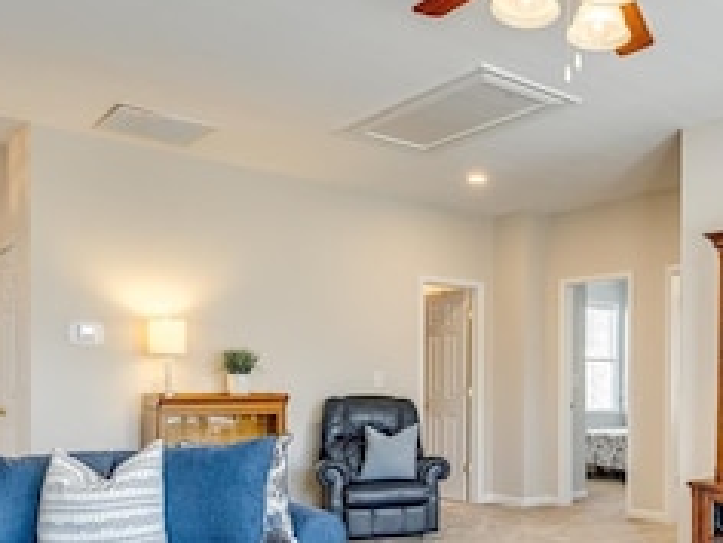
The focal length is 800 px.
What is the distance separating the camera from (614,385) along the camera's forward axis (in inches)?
403

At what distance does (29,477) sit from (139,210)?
10.1 feet

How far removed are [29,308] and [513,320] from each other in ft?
12.4

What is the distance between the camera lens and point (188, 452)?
3379mm

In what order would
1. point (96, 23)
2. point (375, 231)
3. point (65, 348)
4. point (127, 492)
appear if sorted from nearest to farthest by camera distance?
point (127, 492), point (96, 23), point (65, 348), point (375, 231)

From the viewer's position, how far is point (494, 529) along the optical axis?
19.0 feet

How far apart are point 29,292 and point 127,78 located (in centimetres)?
170

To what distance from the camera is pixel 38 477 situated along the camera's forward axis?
127 inches

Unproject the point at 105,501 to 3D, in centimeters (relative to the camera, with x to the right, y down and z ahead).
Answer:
(-87, 84, 303)

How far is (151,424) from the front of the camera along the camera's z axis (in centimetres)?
589

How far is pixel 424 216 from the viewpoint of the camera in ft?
23.8

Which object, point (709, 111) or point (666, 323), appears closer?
point (709, 111)

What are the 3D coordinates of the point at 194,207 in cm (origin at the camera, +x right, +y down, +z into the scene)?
(-109, -40, 624)

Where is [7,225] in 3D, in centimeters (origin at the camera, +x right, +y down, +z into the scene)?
(-226, -23, 618)

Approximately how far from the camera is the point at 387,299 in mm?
6968

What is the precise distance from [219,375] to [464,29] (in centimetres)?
348

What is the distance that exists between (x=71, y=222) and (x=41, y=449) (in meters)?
1.46

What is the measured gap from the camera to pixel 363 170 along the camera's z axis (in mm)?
6211

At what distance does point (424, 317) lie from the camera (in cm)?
759

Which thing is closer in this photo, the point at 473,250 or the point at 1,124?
the point at 1,124

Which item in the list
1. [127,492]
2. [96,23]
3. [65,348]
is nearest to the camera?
[127,492]

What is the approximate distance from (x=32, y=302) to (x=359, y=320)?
7.67ft

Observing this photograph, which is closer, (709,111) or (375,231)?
(709,111)
